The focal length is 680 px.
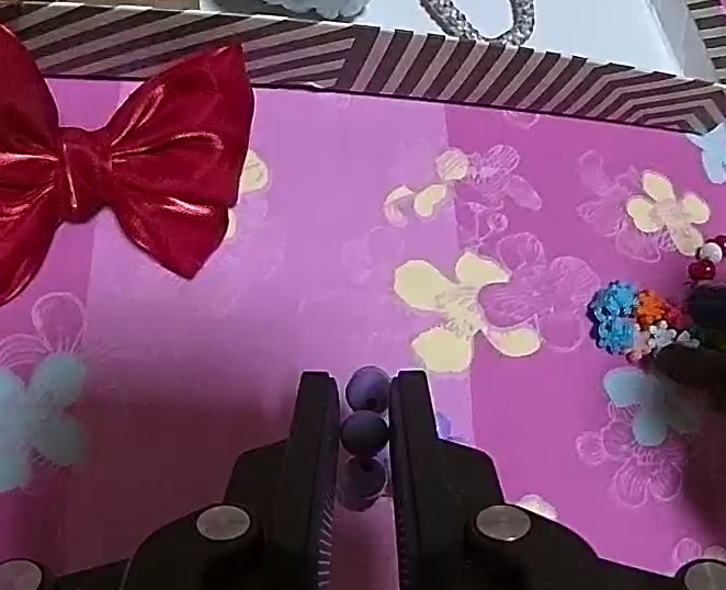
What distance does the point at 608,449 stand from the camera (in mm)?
214

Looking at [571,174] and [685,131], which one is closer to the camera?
[571,174]

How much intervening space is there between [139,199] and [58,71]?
2.41 inches

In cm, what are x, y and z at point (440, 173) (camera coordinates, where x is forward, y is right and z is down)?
(23.3, 2.7, -4.2)

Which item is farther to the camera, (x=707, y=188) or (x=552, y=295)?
(x=707, y=188)

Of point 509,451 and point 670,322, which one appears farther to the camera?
point 670,322

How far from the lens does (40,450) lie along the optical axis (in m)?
0.166

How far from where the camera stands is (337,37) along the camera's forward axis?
19.9cm

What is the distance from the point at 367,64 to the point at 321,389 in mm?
134

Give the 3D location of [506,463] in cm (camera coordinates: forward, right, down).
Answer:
(20.2, 4.4, 5.3)

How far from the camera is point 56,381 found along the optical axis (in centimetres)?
17.3

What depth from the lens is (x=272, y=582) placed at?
77mm

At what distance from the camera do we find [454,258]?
0.223 meters

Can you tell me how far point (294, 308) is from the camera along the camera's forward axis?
20.1 centimetres

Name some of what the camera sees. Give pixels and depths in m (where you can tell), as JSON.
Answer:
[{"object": "silvery coil band", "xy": [474, 7]}, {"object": "striped cardboard tray", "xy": [367, 59], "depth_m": 0.212}, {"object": "pink flowered cloth", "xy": [258, 339], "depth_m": 0.195}, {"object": "shiny red bow", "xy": [71, 169], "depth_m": 0.175}]

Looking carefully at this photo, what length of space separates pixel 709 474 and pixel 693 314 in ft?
0.200

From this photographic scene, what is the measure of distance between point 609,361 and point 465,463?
147mm

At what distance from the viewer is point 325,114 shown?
0.228 metres
